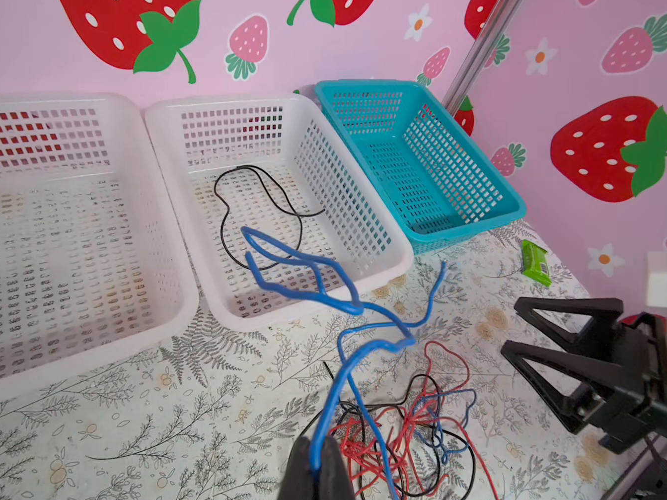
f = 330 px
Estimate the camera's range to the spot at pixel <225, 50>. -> 50.6 cm
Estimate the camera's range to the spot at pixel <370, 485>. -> 36.2 cm
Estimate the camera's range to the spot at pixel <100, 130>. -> 45.8 cm
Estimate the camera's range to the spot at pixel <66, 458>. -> 30.6 cm
